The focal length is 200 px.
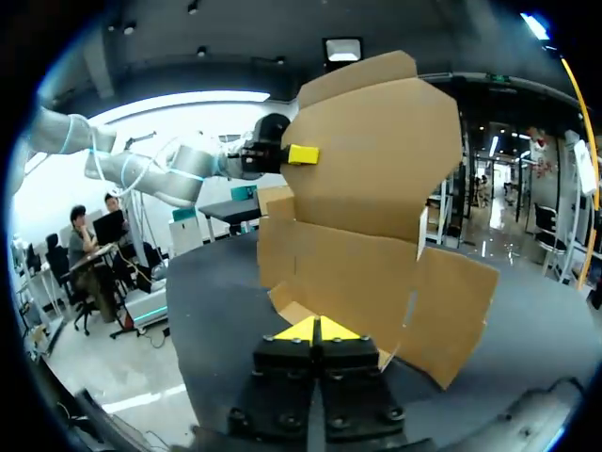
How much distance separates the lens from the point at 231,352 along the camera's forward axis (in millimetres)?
227

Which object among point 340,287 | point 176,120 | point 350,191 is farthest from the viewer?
point 176,120

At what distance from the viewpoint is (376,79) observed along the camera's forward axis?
0.158 metres

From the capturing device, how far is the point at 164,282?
123.3 centimetres

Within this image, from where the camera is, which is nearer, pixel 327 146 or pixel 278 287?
pixel 327 146

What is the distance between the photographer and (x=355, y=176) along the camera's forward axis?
210 millimetres

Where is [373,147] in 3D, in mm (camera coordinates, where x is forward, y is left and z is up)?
(184, -62, 99)

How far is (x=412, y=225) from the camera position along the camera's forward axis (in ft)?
0.569

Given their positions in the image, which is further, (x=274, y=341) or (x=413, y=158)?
(x=413, y=158)

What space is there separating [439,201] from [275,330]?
2.721 meters

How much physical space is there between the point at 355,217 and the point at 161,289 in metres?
1.622

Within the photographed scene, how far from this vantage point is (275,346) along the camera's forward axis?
0.078m

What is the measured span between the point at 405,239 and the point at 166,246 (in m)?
3.135

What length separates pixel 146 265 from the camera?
1246 millimetres

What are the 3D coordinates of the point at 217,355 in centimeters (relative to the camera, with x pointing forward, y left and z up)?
(21.9, 13.7, -16.0)

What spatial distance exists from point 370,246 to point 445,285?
94mm

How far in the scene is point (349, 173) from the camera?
21.4 cm

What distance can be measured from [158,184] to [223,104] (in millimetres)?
3191

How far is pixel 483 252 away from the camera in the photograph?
2.033 m

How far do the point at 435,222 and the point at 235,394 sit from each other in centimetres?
280.7

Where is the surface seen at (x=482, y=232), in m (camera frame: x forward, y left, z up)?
(2.810, -3.250, 0.185)

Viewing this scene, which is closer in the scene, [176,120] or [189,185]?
[189,185]

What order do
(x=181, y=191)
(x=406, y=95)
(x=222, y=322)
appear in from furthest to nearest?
1. (x=181, y=191)
2. (x=222, y=322)
3. (x=406, y=95)
